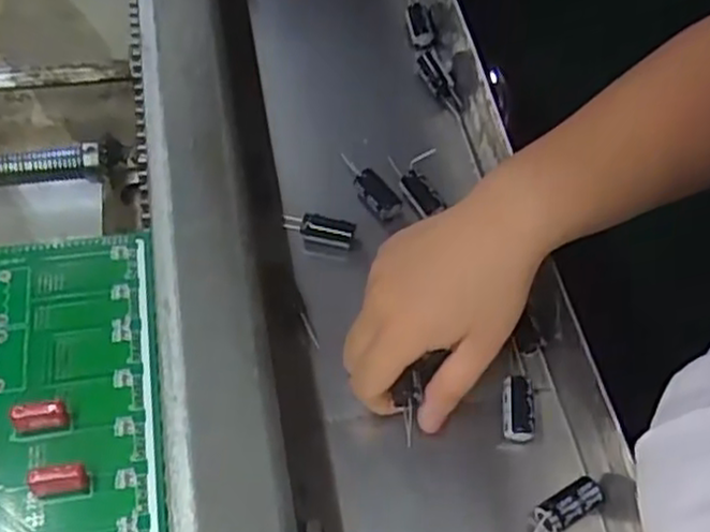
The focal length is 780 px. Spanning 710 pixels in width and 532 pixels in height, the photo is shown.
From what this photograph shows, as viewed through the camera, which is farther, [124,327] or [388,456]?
[388,456]

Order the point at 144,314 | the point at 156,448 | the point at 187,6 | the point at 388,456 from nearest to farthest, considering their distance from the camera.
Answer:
1. the point at 156,448
2. the point at 144,314
3. the point at 388,456
4. the point at 187,6

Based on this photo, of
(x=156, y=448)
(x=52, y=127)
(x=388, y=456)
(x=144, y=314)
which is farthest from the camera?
(x=52, y=127)

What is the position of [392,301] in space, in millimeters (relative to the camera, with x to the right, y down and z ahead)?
(18, 17, 373)

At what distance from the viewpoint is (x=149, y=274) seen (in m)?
0.38

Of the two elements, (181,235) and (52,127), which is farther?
(52,127)

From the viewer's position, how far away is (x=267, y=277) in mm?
426

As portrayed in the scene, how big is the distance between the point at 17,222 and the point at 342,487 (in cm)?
28.9

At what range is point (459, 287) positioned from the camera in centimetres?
37.4

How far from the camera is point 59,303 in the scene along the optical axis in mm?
371

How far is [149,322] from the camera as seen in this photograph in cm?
36.8

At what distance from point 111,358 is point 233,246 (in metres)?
0.08

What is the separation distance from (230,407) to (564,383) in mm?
181

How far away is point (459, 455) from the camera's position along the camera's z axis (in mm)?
413

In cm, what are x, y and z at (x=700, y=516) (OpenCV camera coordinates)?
(12.2, 8.9, 27.5)

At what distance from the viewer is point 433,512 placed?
412 mm

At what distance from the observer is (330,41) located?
0.56 metres

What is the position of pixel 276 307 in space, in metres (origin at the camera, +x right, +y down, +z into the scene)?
(-0.043, 0.022, 0.424)

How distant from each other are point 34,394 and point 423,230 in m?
0.20

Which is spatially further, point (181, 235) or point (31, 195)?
point (31, 195)

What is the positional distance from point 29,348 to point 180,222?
92 mm

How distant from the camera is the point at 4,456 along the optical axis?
0.33 metres

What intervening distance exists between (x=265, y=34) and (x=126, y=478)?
33.1 cm
